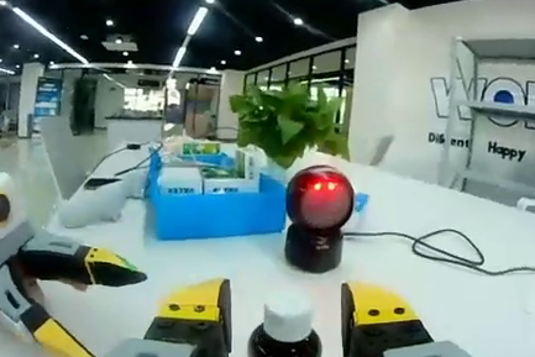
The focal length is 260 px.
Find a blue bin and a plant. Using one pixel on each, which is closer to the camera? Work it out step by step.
Blue bin: at (227, 214), depth: about 39.7 cm
Plant: at (286, 124), depth: about 65.5 cm
Comparison: 39.7 < 65.5
Closer: blue bin
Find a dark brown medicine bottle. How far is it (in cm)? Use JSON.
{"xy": [286, 347], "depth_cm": 12.4}
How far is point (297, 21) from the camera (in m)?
4.008
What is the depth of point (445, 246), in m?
0.405
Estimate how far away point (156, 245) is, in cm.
33.9
